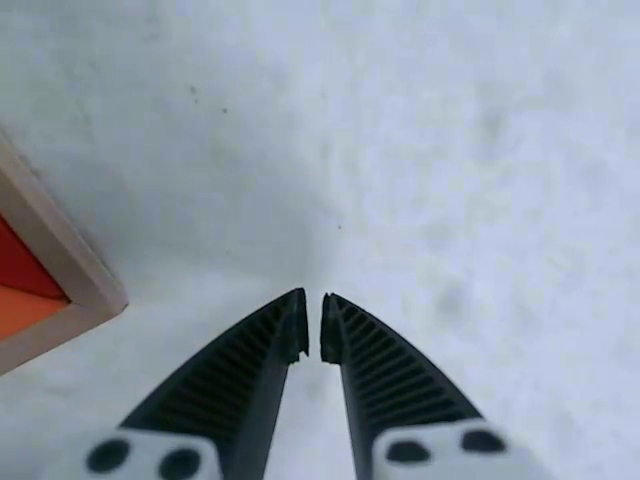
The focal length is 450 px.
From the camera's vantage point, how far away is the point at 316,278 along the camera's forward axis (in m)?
0.131

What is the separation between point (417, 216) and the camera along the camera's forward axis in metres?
0.123

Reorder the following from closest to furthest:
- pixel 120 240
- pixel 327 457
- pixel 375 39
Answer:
1. pixel 375 39
2. pixel 120 240
3. pixel 327 457

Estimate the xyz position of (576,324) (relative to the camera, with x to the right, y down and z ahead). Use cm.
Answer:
(7.2, 2.5, 13.2)

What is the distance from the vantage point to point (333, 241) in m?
0.127

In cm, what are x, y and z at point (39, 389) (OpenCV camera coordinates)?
(-9.8, 5.0, 15.2)

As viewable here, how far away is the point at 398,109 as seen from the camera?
0.113 m

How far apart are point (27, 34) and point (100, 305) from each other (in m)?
0.072

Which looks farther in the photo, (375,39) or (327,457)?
(327,457)

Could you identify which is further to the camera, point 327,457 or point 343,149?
point 327,457

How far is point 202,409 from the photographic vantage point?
0.087 metres

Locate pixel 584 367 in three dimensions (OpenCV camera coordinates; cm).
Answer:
(7.7, 3.9, 13.8)

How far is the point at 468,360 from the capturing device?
5.48 inches

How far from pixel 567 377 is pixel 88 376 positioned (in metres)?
0.153

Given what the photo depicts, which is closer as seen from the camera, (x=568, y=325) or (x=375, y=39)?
(x=375, y=39)

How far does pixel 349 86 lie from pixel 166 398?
3.20 inches

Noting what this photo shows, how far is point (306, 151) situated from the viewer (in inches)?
4.64

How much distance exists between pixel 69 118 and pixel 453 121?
9.9cm

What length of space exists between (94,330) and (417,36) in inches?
4.98

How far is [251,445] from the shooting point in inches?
3.44

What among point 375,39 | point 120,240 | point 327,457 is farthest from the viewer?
point 327,457

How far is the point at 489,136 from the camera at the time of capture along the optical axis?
0.114m
